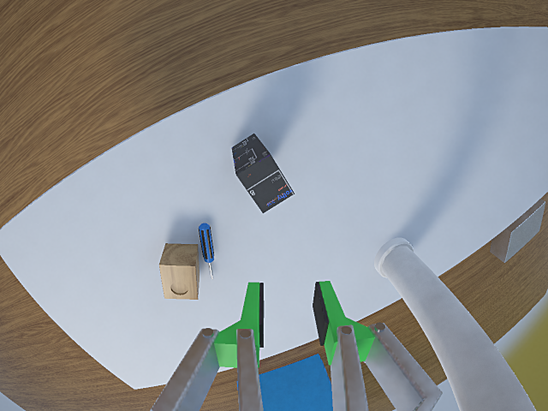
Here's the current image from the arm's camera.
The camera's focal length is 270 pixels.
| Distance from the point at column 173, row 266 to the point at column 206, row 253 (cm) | 6.4 cm |
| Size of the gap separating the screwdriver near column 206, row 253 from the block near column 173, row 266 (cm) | 0.6 cm |
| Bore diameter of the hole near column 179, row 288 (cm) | 2.8 cm |
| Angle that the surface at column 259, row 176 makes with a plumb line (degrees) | 90° |
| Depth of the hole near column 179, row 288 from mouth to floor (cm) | 0.4 cm |
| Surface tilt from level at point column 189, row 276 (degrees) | 0° |
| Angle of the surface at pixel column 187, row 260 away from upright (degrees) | 0° |
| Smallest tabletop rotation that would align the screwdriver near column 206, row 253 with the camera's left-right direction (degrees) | 90° |
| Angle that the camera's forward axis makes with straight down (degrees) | 26° |
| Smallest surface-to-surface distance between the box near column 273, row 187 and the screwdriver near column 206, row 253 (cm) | 10.0 cm |
